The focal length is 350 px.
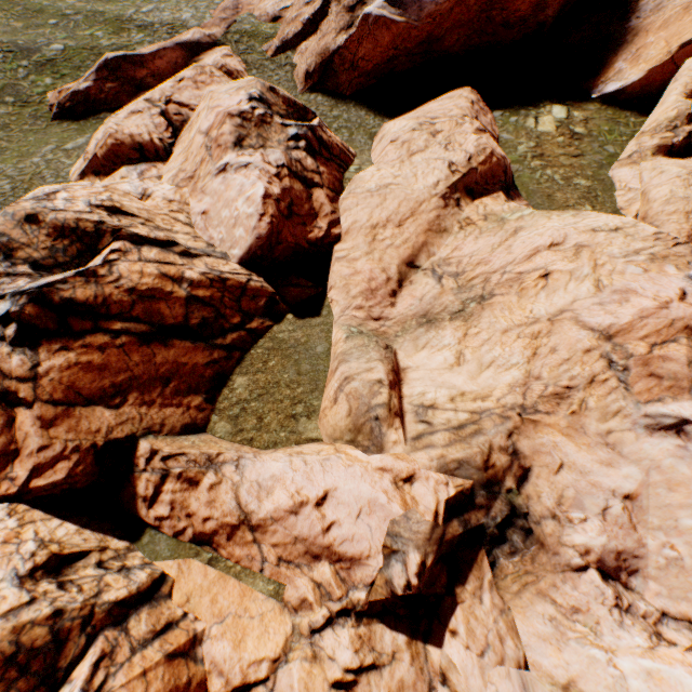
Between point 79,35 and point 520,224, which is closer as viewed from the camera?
point 520,224

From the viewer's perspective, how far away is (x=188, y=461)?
1456cm

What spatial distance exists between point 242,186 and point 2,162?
2165 cm

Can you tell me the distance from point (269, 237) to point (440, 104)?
20.4 metres

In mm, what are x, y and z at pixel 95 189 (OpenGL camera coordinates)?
(-13757, 8587, -19016)

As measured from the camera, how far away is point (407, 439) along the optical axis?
48.3 feet

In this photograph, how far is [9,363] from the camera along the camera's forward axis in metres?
13.4

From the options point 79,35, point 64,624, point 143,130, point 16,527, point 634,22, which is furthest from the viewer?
point 79,35

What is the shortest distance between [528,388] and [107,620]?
1715 cm

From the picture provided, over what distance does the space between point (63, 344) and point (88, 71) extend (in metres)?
35.7

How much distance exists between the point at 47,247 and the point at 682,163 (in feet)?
126

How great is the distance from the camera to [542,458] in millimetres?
13750

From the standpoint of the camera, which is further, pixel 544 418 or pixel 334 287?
pixel 334 287

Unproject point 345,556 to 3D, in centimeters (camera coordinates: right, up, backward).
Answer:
(-2, -782, -1287)

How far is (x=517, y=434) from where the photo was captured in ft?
46.2

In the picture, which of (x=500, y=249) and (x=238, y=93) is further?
(x=238, y=93)

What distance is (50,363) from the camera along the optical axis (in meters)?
13.8

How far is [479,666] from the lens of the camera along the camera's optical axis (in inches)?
451

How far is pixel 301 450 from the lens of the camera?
1538 cm

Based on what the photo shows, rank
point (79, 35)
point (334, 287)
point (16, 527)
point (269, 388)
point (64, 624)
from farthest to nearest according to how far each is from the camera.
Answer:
point (79, 35)
point (334, 287)
point (269, 388)
point (16, 527)
point (64, 624)

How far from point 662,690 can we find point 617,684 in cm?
116

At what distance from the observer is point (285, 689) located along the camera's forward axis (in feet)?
38.6

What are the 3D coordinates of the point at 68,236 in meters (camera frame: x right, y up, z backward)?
(-12.82, 5.07, -15.99)
